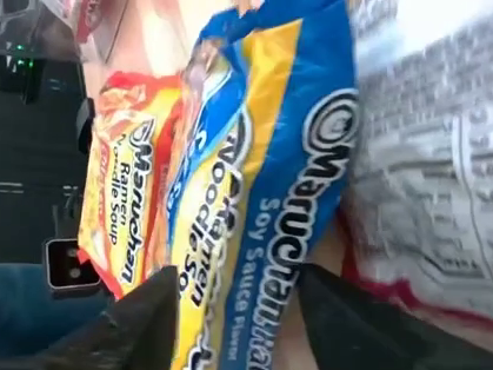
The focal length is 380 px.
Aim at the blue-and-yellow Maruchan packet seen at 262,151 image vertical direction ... up
